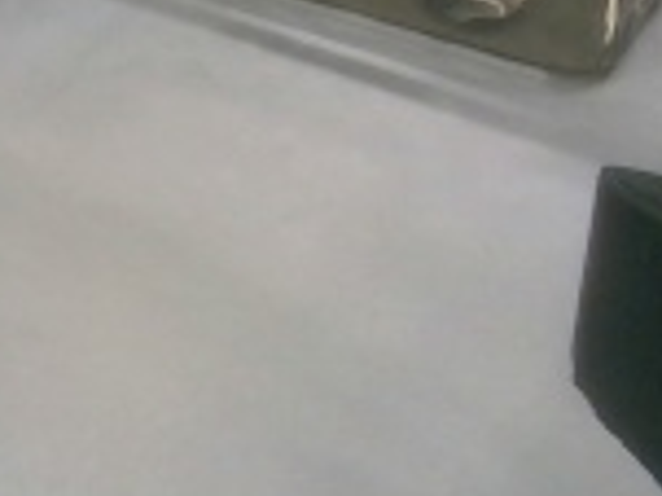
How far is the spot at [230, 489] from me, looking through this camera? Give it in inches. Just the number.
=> 7.8
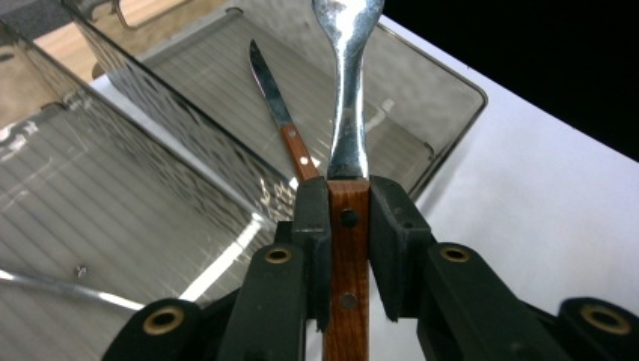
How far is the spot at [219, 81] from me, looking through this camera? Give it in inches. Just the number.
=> 11.7
